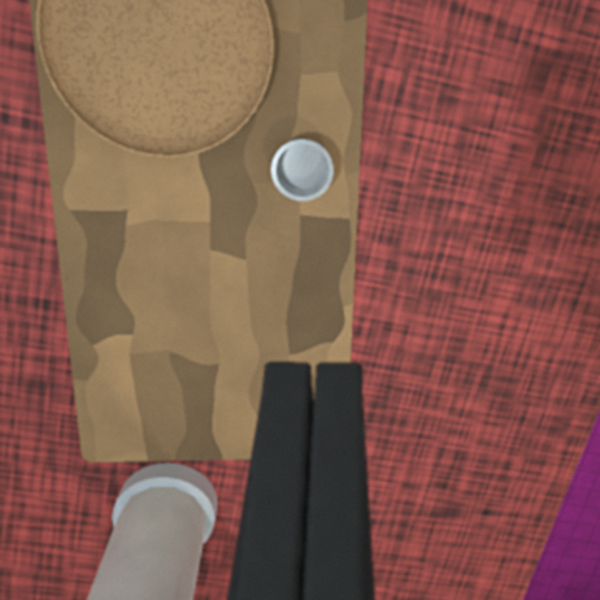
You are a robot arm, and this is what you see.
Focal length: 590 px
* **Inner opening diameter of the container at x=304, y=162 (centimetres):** 3.9
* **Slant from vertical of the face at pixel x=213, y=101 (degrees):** 90
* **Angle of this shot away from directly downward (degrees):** 22
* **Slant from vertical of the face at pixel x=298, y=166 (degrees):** 90
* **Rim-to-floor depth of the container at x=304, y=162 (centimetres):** 2.1
